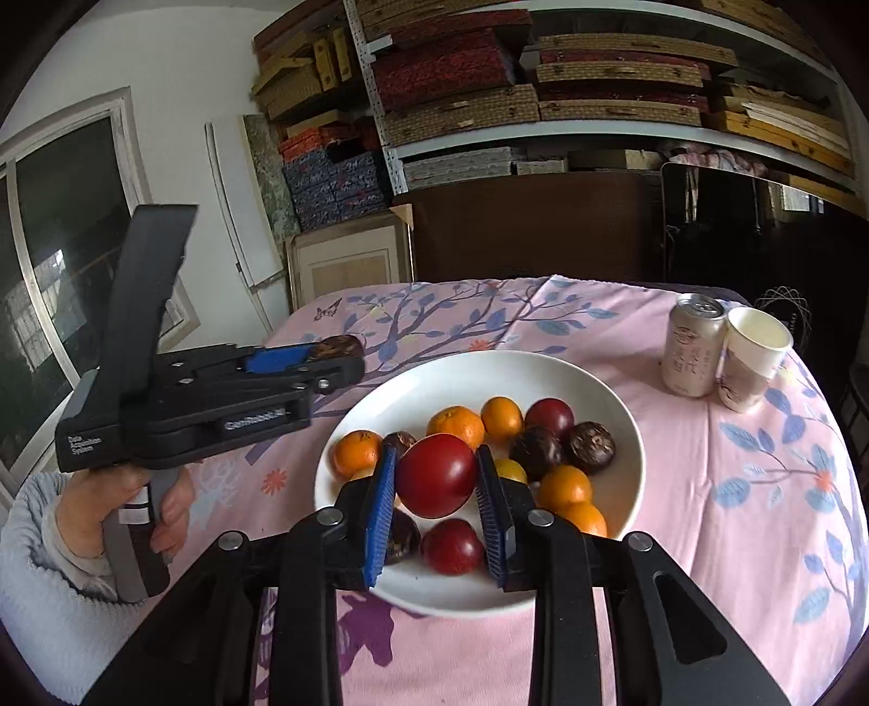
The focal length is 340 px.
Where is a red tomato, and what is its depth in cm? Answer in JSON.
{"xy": [435, 476], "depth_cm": 10.8}
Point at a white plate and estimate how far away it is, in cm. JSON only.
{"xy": [405, 403], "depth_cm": 33.1}
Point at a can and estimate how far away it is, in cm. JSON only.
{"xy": [695, 334], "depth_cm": 23.1}
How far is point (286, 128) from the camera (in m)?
1.174
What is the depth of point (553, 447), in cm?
22.0
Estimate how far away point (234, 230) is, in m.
1.162
